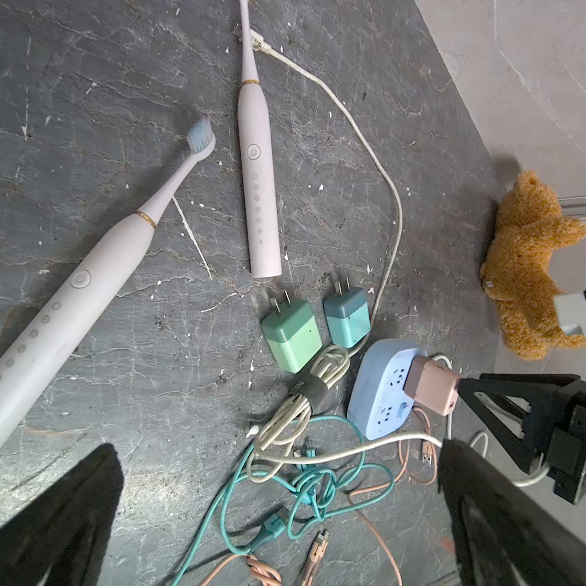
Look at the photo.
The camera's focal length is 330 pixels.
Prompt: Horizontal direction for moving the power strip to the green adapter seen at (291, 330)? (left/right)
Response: left

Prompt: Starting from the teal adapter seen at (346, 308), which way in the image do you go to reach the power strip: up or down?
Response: down

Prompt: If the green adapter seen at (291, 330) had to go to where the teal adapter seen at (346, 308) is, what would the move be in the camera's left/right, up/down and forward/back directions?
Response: right by 5.4 cm; up by 1.3 cm; forward by 4.7 cm

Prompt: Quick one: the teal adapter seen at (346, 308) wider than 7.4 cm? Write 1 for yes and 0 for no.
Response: 0

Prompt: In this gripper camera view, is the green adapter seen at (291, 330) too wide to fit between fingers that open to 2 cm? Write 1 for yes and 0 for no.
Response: 1

